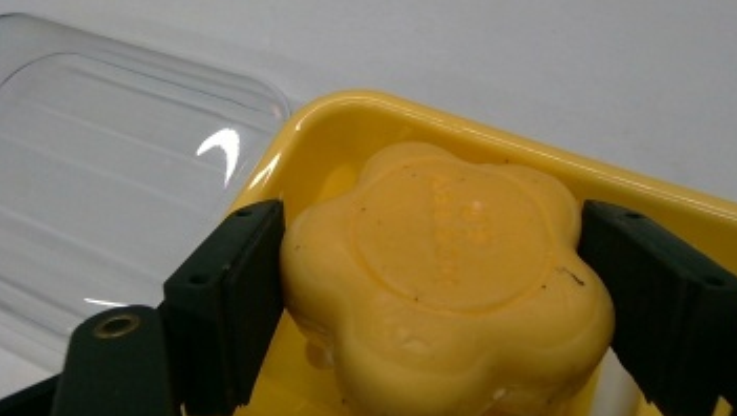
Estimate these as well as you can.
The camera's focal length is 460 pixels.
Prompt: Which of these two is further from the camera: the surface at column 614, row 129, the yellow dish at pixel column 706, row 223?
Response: My answer is the surface at column 614, row 129.

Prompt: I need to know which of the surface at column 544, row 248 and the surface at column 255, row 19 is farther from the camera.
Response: The surface at column 255, row 19.

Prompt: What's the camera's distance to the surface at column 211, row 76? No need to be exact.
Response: Roughly 18 centimetres.

